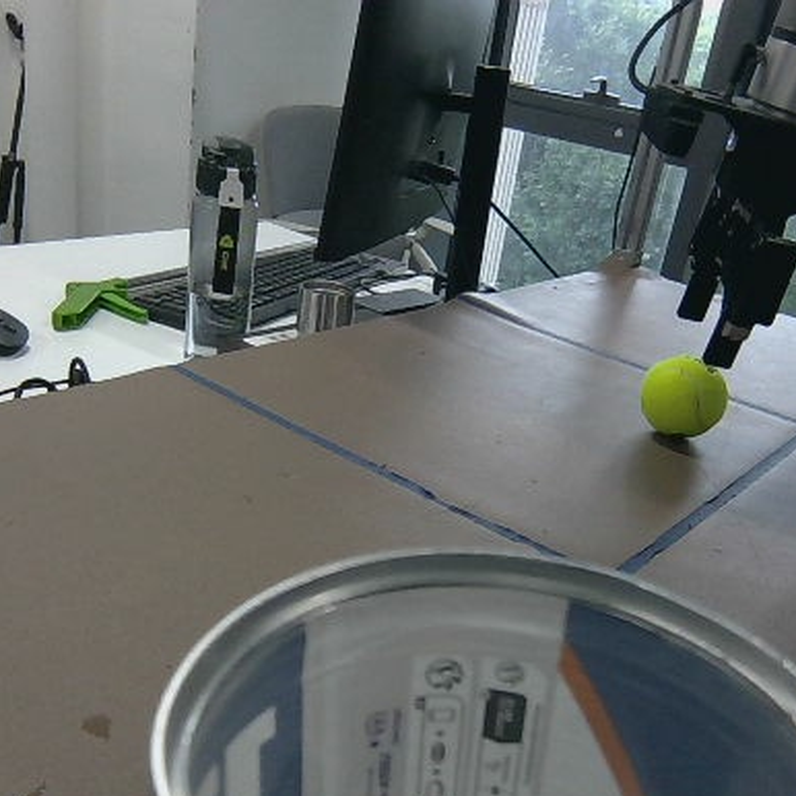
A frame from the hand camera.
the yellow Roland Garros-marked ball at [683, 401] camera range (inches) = 29.5
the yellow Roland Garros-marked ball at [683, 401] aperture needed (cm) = 6.4
